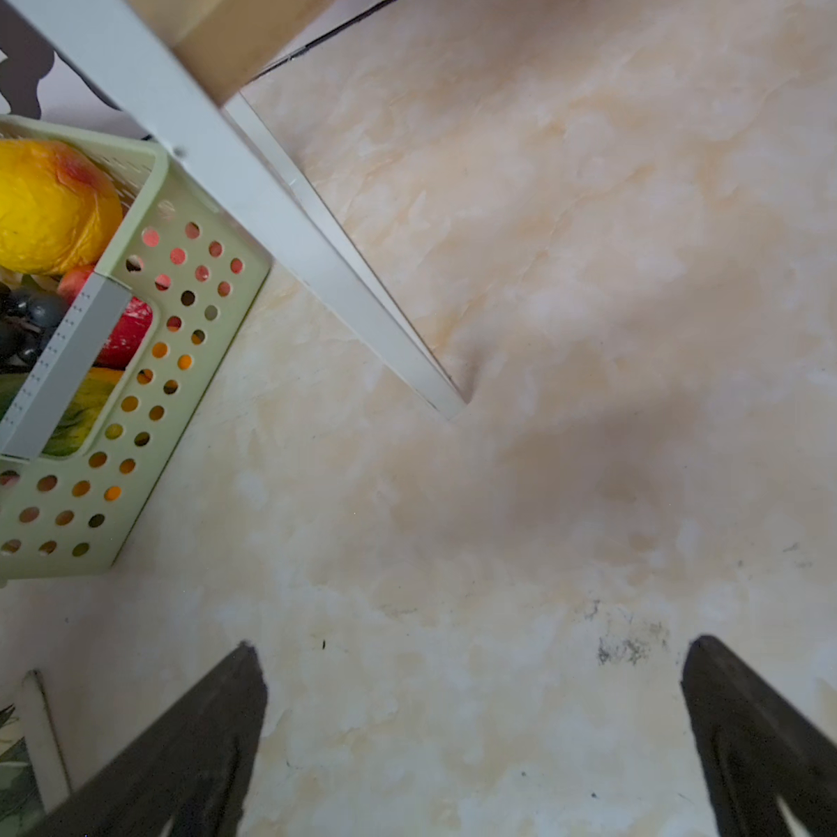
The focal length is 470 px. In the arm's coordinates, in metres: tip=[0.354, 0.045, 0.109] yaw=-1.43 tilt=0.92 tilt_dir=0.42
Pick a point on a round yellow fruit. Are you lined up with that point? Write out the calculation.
Round yellow fruit: pixel (30, 201)
Where the gripper would land if lowered vertically: (555, 637)
Error right in the picture ≈ -0.240 m
Error up in the picture ≈ 0.191 m
Picture right, in the arm's axes = (cos(yaw), sin(yaw)) = (cos(-1.43), sin(-1.43)) = (0.140, -0.990)
Picture up, in the arm's axes = (-sin(yaw), cos(yaw)) = (0.990, 0.140)
Move = error right * picture right + error up * picture up = -0.240 * (0.140, -0.990) + 0.191 * (0.990, 0.140) = (0.155, 0.264) m
Target = tip + move = (0.354, 0.045) + (0.155, 0.264) = (0.509, 0.309) m
Distance to move = sqrt(0.155^2 + 0.264^2) = 0.306 m
Lined up (within 0.02 m)? 0.306 >= 0.02, so no
